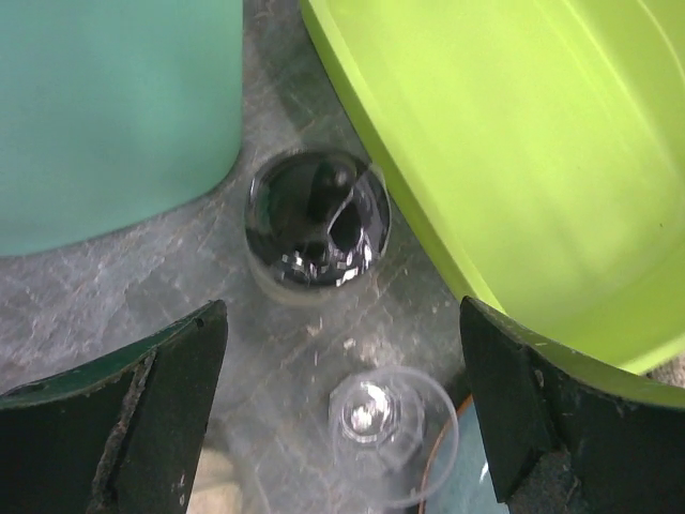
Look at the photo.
Would the blue-grey plate at (467,493) remain out of reach after the fingertips travel 43 cm straight toward it? Format: JSON
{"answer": false}
Looking through the camera, how would the lime-green tub at (521,122) have to move, left/right, up/down and forward/back, to end up at the blue-grey plate at (467,493)? Measure in cm. Count right and down and forward as positive. Format: JSON
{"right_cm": -6.3, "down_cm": 25.2, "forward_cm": -7.2}
